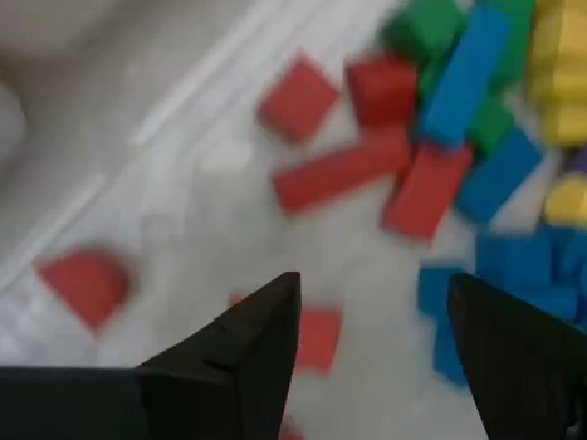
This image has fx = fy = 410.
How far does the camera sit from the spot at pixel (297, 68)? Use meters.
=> Approximately 0.189 m
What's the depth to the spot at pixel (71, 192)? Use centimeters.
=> Approximately 20.6 cm
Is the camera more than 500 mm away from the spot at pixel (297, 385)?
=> No
